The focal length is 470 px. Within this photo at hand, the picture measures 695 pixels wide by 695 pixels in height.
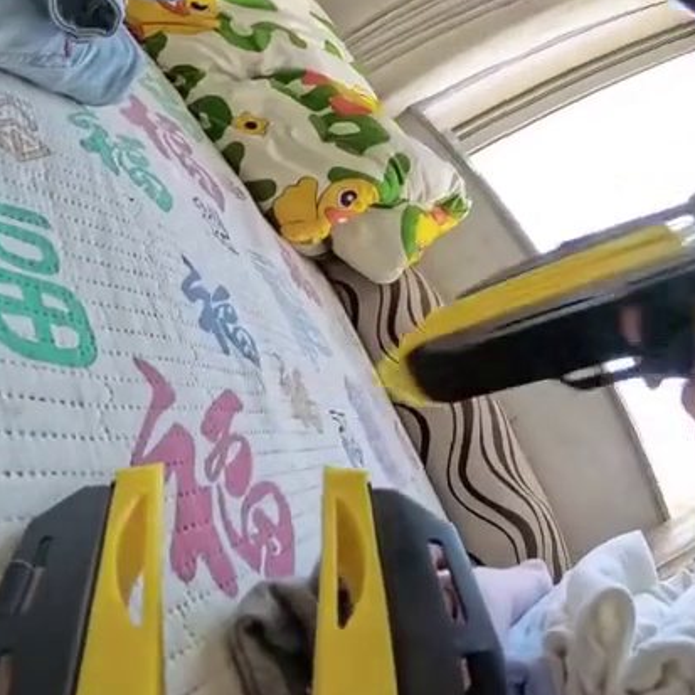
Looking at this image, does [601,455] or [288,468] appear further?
[601,455]

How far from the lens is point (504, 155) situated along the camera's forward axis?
179.0cm

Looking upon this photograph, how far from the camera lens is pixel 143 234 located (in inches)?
11.09

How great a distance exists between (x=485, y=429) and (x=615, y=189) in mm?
1212

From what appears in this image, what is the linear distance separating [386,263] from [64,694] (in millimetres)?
1034

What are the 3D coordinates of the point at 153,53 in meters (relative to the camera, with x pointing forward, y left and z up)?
(0.777, 0.327, 0.583)

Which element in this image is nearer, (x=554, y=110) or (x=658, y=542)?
(x=658, y=542)

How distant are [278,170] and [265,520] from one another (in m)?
0.703

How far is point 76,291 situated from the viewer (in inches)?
7.29

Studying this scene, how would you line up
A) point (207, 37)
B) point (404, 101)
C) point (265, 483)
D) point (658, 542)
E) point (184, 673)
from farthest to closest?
point (404, 101), point (658, 542), point (207, 37), point (265, 483), point (184, 673)

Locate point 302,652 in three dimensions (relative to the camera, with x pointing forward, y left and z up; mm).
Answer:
(157, 13, -117)

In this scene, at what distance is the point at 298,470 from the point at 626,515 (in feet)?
4.083

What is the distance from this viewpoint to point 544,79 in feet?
5.697

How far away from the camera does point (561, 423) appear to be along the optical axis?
1.284 metres

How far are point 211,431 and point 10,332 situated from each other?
0.112 metres

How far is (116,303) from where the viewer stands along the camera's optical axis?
0.689ft

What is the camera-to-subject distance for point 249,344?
34.3cm

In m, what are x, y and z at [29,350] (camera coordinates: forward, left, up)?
(0.140, 0.109, 0.003)

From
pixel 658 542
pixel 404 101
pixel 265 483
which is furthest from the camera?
pixel 404 101

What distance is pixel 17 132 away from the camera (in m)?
0.210

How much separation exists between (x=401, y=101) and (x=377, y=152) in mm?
864

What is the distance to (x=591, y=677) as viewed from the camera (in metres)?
0.145

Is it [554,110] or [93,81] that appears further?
[554,110]
